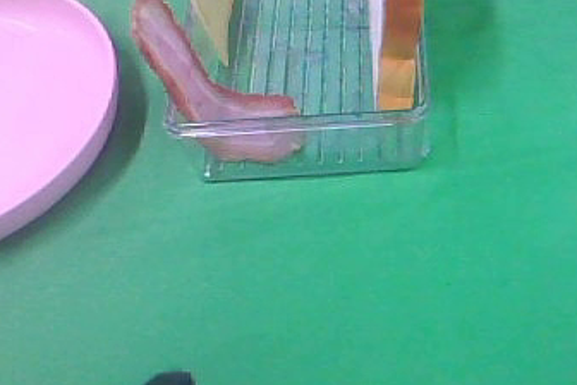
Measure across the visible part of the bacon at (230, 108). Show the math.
Physical size ≈ 9.7 cm
Edge pixels: (133, 32), (288, 154)
Size in pixels = √((288 − 133)² + (154 − 32)²) = 197 px
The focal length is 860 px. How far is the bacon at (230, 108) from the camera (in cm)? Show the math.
Depth = focal length × physical size ÷ size in pixels = 860 × 9.7 ÷ 197 = 42.3 cm
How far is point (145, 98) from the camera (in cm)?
50.7
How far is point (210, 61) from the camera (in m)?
0.514
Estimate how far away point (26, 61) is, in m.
0.523
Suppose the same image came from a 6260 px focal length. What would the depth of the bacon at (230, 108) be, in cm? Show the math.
Depth = focal length × physical size ÷ size in pixels = 6260 × 9.7 ÷ 197 = 308.2 cm
